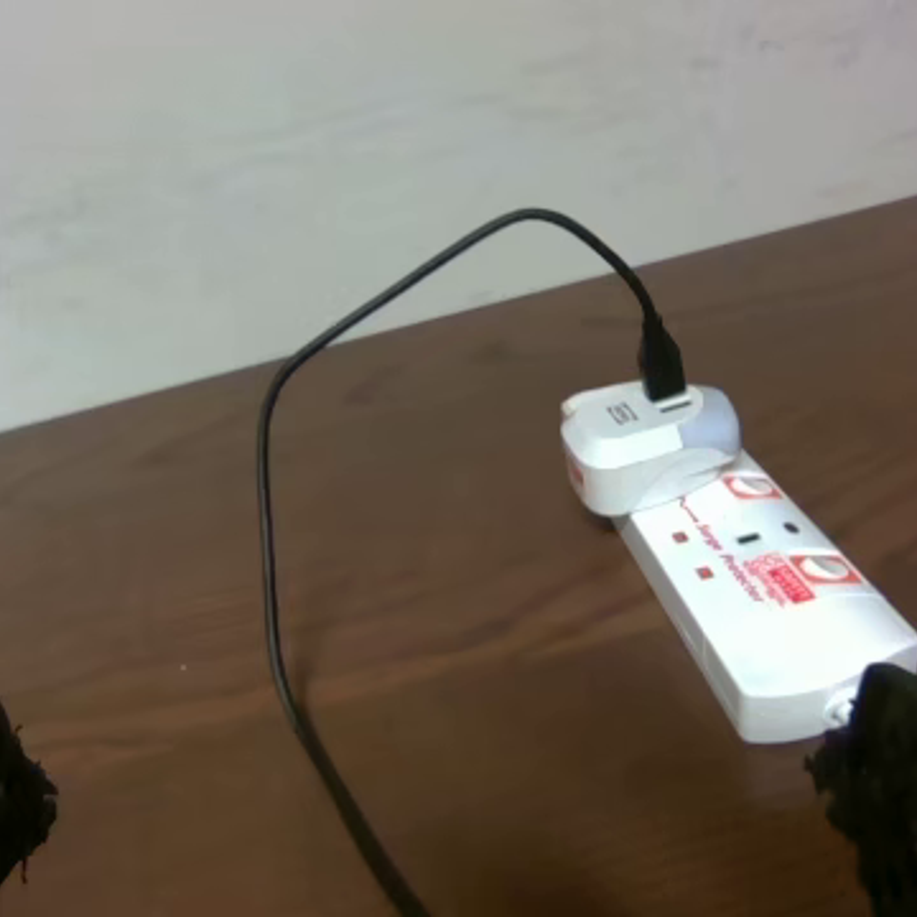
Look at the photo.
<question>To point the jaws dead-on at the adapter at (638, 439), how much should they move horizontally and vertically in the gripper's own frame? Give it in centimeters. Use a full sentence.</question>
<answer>The alignment correction needed for the adapter at (638, 439) in the gripper's own frame is 9.0 cm to the right and 6.1 cm down.</answer>
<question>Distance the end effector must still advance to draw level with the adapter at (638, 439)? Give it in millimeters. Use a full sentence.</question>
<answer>The along-axis distance from the fingertips to the adapter at (638, 439) works out to 232 mm.</answer>
